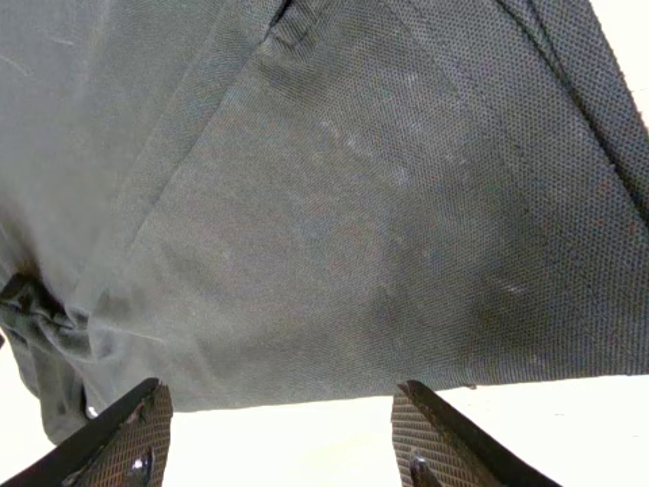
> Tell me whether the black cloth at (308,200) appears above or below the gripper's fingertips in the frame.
above
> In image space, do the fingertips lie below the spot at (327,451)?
no
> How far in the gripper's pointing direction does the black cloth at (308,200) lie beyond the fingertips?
0.080 meters
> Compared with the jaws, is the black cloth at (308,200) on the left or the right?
right
